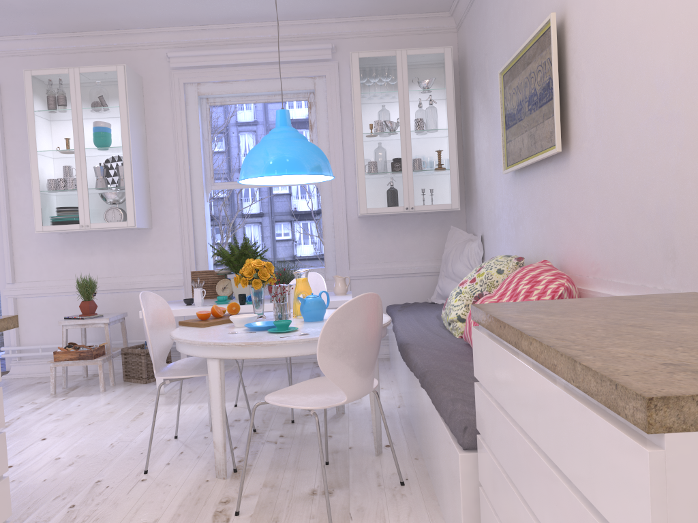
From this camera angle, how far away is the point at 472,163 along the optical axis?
4.89 metres

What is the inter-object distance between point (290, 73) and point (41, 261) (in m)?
2.72

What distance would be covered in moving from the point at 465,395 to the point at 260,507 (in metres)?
0.97

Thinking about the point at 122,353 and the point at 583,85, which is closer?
the point at 583,85

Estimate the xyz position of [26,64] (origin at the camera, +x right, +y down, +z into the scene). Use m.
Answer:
(-2.78, -1.70, 5.22)

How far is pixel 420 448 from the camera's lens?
9.62 feet

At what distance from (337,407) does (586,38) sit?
2.39 metres

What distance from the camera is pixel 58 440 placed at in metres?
3.42

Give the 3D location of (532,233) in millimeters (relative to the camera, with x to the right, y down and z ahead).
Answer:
(1036, -160, 3409)

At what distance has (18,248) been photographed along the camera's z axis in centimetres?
528

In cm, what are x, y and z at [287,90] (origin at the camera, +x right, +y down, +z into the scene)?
(-54, -149, 527)

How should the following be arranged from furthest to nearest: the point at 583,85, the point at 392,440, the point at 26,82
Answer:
the point at 26,82 > the point at 392,440 > the point at 583,85

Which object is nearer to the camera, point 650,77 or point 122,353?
point 650,77

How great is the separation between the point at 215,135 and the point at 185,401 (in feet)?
7.99

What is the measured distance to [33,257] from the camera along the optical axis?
528 centimetres

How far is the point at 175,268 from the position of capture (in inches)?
208

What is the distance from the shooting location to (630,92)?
7.14 feet

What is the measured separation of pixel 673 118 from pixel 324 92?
147 inches

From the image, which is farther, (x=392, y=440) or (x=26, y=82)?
(x=26, y=82)

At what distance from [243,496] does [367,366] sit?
2.63ft

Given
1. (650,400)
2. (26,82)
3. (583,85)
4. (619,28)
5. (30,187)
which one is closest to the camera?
(650,400)

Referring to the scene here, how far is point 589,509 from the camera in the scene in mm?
939

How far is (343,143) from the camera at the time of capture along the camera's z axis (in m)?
5.25
